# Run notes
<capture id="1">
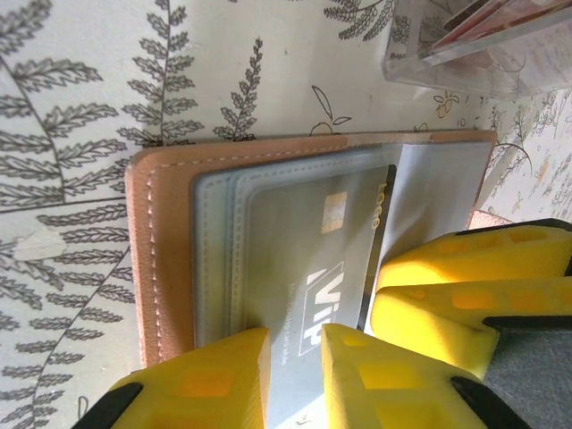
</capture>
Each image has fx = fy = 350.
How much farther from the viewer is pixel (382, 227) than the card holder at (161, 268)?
2.0 inches

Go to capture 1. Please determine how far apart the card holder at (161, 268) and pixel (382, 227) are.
3.1 inches

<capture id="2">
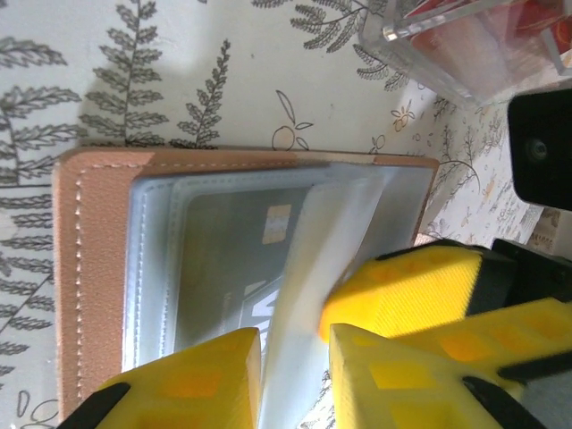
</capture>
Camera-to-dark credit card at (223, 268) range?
3.6 inches

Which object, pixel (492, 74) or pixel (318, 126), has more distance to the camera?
pixel (492, 74)

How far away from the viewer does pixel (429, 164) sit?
6.5 inches

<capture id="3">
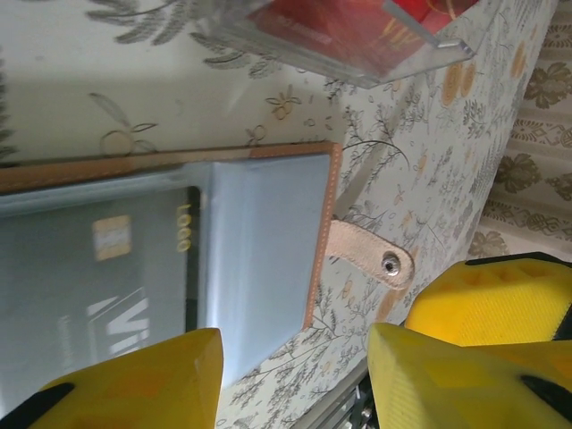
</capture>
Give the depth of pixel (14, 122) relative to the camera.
2.9 inches

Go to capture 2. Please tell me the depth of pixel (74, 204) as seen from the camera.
2.5 inches

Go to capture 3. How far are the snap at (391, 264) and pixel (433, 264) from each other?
11.0 inches

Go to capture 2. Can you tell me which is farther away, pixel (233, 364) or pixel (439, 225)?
pixel (439, 225)

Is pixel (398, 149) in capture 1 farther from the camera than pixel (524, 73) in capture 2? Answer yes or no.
no

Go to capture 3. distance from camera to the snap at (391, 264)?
6.9 inches

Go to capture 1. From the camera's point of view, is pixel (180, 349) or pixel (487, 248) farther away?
pixel (487, 248)

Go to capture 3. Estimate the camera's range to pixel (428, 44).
4.9 inches

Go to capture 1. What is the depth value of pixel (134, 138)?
2.5 inches

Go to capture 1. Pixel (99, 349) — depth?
3.0 inches

